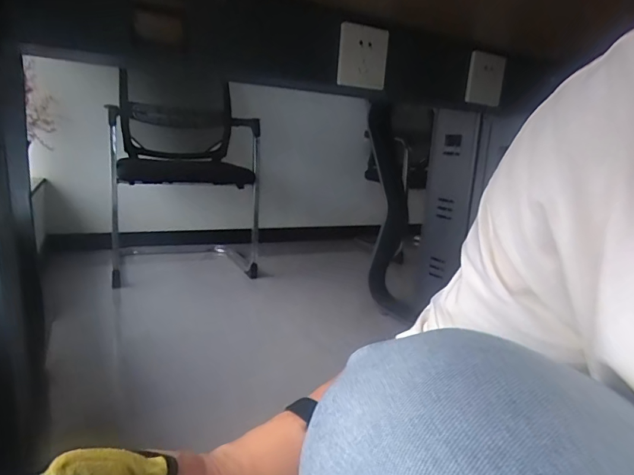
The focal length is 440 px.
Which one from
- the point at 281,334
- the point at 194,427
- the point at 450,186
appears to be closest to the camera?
the point at 450,186

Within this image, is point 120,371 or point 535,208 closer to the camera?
point 535,208

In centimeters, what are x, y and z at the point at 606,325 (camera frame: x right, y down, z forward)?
(15.0, 4.5, 22.7)

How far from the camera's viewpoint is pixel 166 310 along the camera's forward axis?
2.079 metres

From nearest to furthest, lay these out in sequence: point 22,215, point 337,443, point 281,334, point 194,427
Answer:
point 337,443 → point 22,215 → point 194,427 → point 281,334

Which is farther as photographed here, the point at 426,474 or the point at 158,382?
the point at 158,382

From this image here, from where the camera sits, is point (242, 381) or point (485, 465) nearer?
point (485, 465)

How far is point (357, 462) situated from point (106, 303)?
1.988 m

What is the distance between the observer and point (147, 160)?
2.005 m

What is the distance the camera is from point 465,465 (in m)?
0.149

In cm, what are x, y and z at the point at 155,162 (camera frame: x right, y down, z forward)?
(-74.0, -34.2, 201.5)

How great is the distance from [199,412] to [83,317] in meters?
0.772

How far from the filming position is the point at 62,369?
183.0cm

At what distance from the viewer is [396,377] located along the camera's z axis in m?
0.183

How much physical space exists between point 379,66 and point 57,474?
2.189 ft

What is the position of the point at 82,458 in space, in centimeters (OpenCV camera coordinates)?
(-14.4, 13.5, 26.9)

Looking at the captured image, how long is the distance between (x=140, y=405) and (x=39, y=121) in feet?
4.348

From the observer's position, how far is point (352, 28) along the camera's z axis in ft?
2.240

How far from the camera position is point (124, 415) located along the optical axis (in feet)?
6.644

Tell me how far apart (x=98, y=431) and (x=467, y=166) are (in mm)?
1884

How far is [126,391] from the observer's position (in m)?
2.027

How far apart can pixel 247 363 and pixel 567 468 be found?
7.783ft

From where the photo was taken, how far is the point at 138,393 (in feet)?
6.761
